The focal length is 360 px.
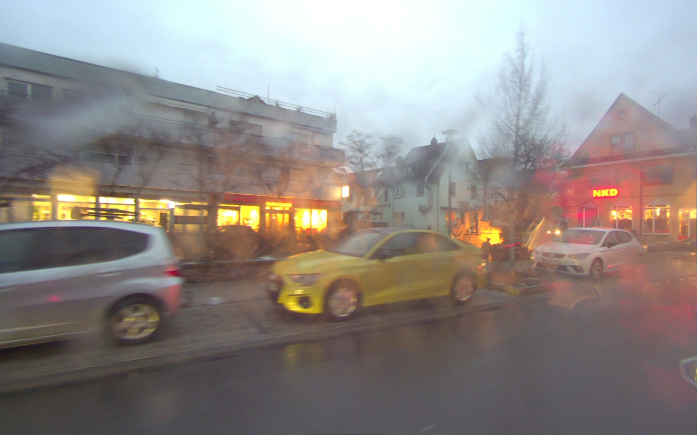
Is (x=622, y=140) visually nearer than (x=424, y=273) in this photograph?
No

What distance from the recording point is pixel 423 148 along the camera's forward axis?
43.2 meters

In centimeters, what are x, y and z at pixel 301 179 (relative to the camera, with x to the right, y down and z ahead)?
(-377, -295, 2718)

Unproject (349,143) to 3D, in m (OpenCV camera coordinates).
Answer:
(-0.08, -2.49, 12.09)

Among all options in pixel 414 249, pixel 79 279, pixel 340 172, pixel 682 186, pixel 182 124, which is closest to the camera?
pixel 79 279

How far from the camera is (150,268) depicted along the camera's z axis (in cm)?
456

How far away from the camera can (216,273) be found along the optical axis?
346 inches

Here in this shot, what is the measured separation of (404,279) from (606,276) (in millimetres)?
7667

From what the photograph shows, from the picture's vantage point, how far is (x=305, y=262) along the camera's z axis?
576cm

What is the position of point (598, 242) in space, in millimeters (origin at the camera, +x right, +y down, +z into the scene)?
(7187, 621, 10395)

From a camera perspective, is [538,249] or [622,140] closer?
[538,249]

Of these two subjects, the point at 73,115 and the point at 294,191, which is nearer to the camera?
the point at 73,115

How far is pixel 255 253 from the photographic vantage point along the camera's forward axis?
10.5 meters

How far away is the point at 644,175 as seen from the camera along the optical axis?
112 feet

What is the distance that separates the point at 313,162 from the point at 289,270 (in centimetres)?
2432

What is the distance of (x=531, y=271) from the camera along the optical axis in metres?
9.72

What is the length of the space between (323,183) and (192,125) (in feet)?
60.4

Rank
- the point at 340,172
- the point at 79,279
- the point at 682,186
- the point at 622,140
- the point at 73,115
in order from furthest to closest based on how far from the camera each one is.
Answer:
the point at 340,172 → the point at 622,140 → the point at 682,186 → the point at 73,115 → the point at 79,279

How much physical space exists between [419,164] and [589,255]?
3174 centimetres

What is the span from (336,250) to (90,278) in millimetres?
3439

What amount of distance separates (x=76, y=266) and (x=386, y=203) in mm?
39908

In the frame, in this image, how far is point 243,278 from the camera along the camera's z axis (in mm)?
9051

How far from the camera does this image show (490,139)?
31.8ft
